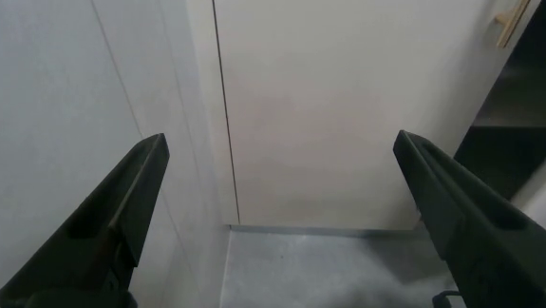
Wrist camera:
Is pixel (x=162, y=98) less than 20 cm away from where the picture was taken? Nope.
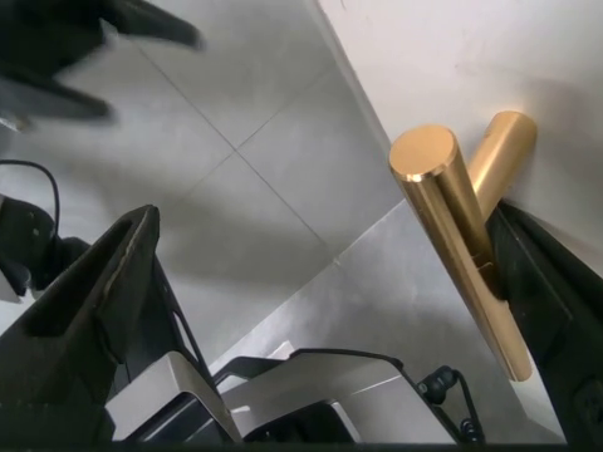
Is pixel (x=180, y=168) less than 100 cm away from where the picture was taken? Yep.
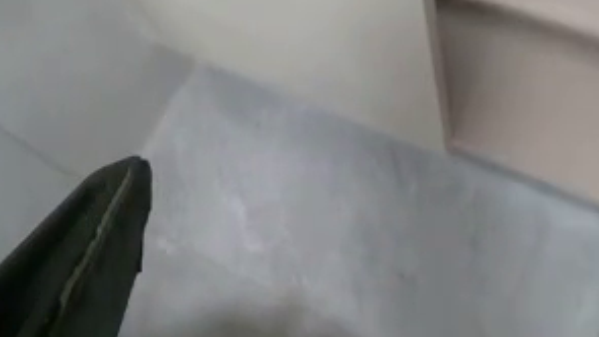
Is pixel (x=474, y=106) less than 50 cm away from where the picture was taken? Nope.
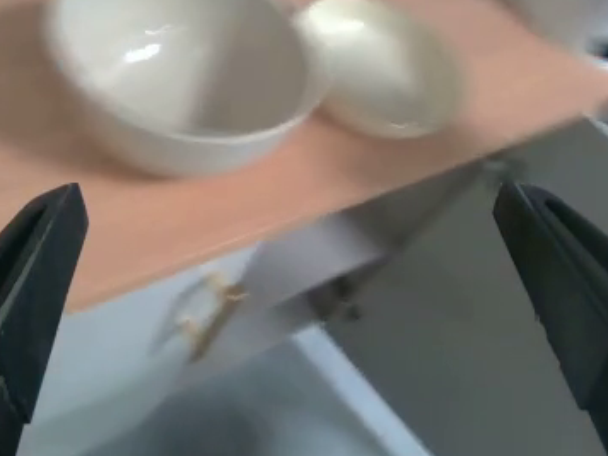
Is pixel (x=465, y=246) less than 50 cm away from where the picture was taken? Nope.
